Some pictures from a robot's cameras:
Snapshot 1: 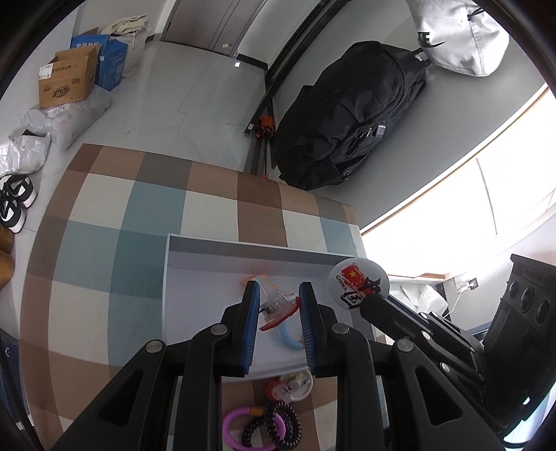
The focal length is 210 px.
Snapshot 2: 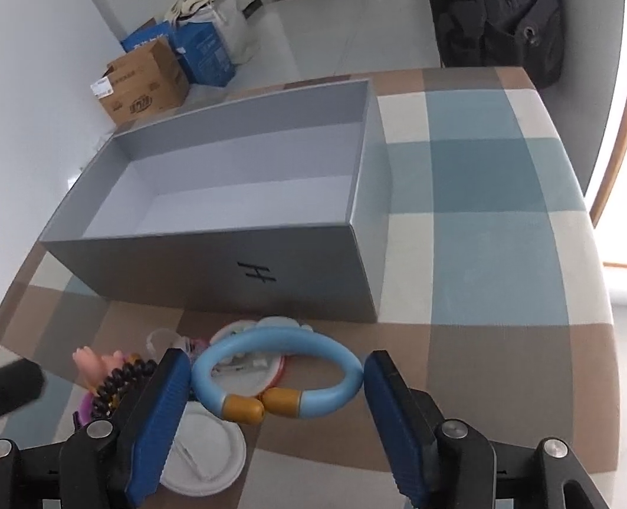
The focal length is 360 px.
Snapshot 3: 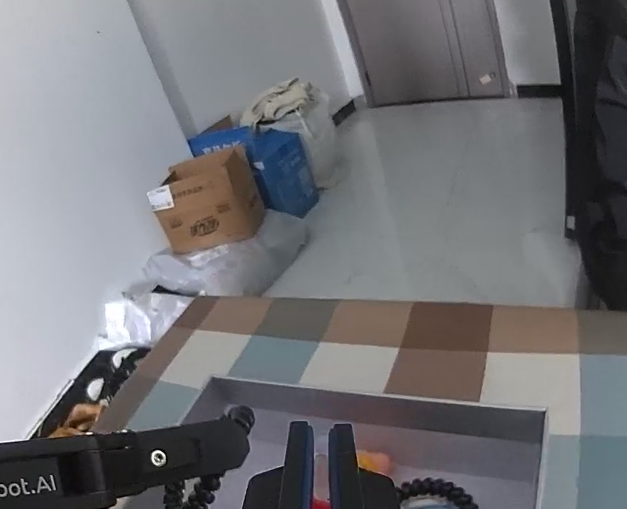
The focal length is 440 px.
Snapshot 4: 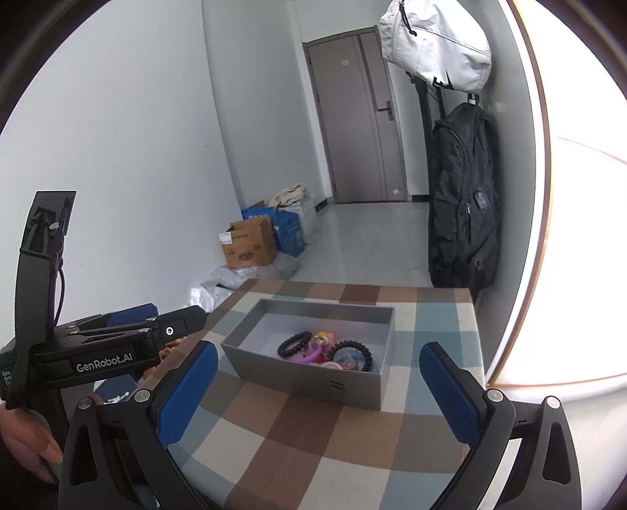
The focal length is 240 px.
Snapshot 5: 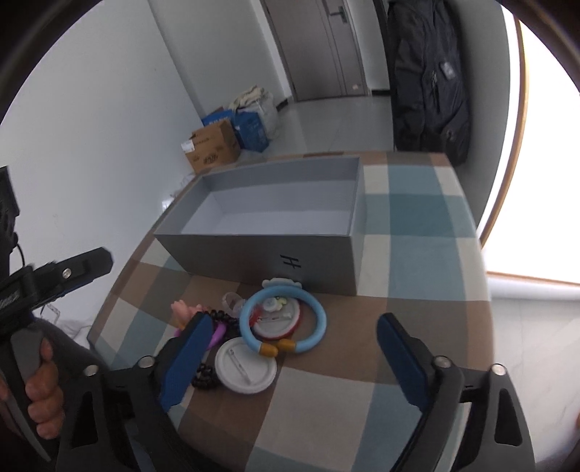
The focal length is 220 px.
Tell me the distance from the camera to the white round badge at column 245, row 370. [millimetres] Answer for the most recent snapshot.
131 millimeters
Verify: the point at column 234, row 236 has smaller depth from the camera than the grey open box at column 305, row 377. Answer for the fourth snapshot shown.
No
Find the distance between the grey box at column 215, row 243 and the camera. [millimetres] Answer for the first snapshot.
151 millimeters
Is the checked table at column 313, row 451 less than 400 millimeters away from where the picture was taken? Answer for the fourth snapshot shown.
Yes
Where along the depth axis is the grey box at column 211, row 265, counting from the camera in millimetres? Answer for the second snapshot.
143 millimeters
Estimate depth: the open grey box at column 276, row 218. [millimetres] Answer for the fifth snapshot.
243 millimeters
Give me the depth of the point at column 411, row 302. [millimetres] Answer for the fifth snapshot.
144 millimeters
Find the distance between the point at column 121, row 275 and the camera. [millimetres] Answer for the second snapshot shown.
174 millimeters
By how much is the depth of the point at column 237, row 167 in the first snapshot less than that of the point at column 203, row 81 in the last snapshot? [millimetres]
189 millimeters
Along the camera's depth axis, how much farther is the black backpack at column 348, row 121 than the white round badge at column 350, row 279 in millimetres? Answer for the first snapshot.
243 millimeters
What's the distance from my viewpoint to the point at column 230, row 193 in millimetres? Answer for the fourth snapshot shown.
1348 millimeters
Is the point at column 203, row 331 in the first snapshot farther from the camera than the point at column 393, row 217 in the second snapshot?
No
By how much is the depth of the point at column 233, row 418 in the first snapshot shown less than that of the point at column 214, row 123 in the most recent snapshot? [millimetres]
908 millimeters
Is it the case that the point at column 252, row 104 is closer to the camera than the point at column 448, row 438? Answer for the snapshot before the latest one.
No
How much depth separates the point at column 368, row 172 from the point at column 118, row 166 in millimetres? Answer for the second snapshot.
87 millimeters
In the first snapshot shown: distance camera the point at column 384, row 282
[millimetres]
121 millimeters
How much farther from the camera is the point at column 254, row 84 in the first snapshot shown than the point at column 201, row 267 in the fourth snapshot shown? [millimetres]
260 millimeters
